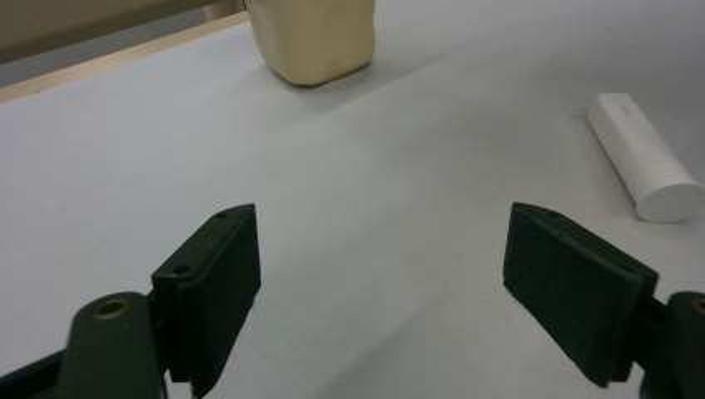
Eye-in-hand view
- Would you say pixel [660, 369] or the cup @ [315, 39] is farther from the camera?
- For pixel [660, 369] versus the cup @ [315, 39], the deeper object is the cup @ [315, 39].
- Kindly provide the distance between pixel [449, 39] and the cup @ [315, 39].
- Pixel [449, 39] and the cup @ [315, 39] sit about 14.9 centimetres from each other.
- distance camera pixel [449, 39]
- The distance between the lens and pixel [449, 39] is 34.2 centimetres.
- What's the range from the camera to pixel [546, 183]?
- The range from the camera to pixel [546, 183] is 20.6 centimetres.
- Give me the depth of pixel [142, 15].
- From the lens, pixel [142, 15] is about 134.5 centimetres away.
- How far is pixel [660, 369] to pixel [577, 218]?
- Between pixel [660, 369] and pixel [577, 218], the distance is 14.4 centimetres.
